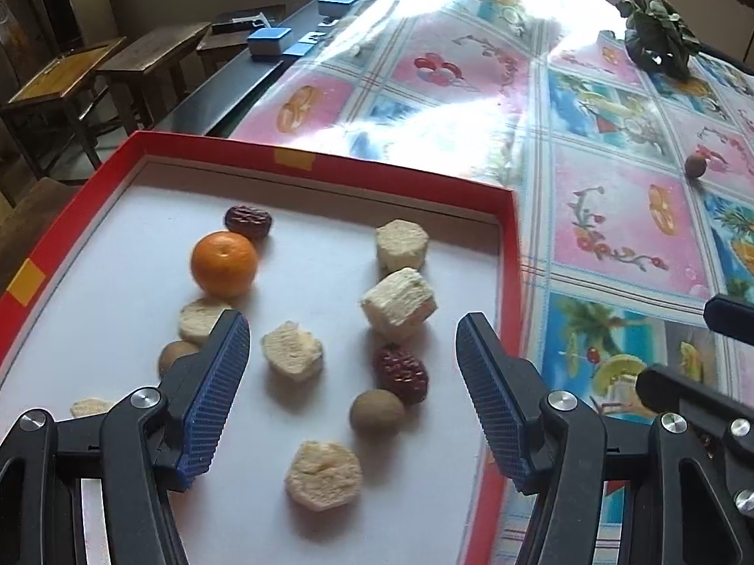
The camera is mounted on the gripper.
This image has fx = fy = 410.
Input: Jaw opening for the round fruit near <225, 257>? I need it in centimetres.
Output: ~3.2 cm
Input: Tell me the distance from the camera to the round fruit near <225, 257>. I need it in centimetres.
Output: ~18.5 cm
